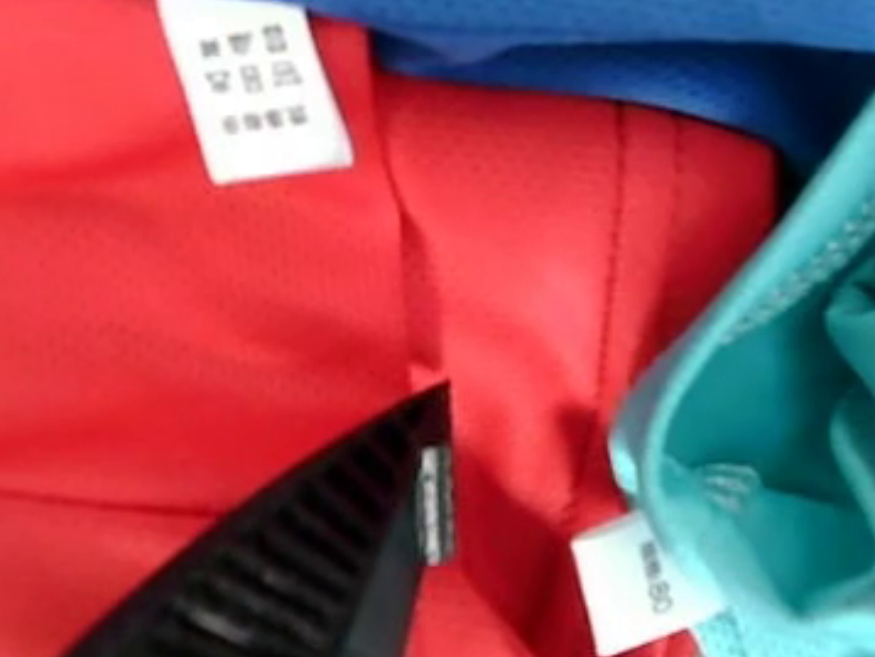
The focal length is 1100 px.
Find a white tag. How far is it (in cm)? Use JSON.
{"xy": [261, 104], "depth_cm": 9.7}
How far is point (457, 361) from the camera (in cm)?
12.1
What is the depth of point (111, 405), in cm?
11.8
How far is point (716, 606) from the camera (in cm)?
12.3
